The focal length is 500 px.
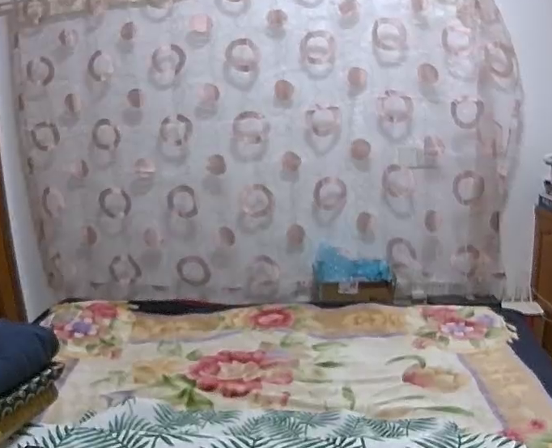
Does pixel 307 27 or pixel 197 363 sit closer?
pixel 197 363

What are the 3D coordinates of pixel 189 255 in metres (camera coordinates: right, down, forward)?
(-0.384, 0.137, 2.209)

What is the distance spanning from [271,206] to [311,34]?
0.774 m

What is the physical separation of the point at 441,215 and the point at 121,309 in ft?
4.494

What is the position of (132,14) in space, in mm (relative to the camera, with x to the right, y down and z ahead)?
(-605, -962, 2039)

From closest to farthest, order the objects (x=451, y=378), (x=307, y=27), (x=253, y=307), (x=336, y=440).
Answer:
(x=336, y=440) → (x=451, y=378) → (x=253, y=307) → (x=307, y=27)

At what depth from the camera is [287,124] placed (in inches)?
82.89

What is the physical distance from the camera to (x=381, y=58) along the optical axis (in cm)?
202.1

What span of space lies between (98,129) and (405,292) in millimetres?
1533

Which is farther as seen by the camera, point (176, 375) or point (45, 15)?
point (45, 15)

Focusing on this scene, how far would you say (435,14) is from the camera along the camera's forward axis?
1.957 meters

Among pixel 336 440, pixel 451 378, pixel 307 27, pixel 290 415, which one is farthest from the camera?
pixel 307 27

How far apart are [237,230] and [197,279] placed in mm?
288

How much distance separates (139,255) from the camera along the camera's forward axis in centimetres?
221.8

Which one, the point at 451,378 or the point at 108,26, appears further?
the point at 108,26

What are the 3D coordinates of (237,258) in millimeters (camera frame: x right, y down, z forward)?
(-170, 151, 2199)

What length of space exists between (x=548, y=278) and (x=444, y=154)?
0.711 meters

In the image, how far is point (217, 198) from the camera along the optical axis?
2164 millimetres

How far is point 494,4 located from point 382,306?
1.474 metres

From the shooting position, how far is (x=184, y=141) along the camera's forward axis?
2.130 metres

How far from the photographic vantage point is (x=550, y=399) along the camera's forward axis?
946 mm

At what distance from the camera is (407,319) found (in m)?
1.418

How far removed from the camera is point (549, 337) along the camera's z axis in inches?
76.28
